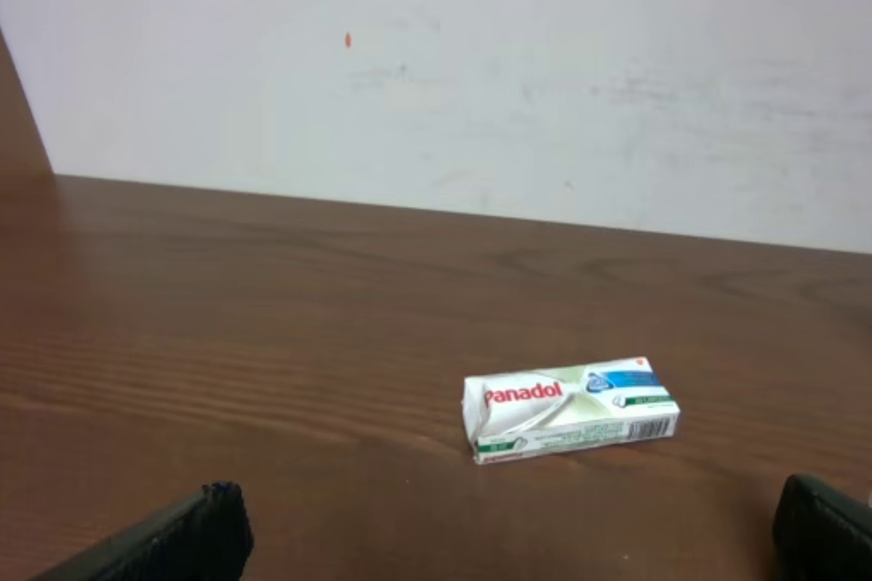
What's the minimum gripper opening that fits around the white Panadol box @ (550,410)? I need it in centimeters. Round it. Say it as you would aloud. Five centimetres
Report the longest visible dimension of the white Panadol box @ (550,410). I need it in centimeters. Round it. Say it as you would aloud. Twelve centimetres
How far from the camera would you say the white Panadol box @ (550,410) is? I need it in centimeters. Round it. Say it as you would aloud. Thirty-two centimetres
